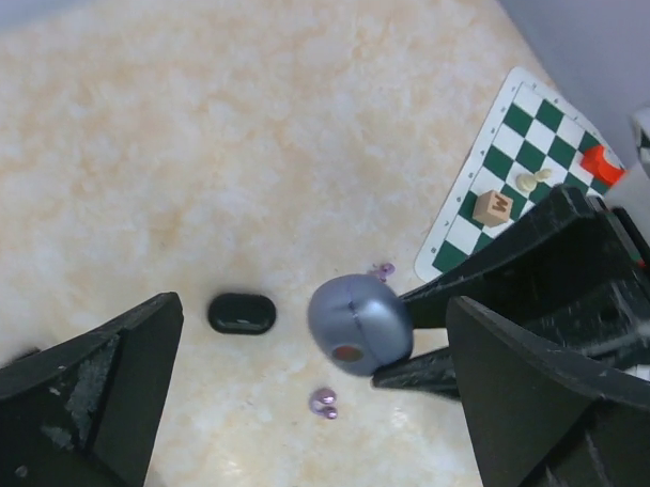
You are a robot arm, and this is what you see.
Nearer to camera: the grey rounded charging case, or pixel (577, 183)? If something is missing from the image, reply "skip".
the grey rounded charging case
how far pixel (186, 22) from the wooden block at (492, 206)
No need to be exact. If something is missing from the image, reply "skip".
about 40 centimetres
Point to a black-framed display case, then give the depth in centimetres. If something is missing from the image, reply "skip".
skip
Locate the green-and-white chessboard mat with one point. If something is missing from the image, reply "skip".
(514, 119)
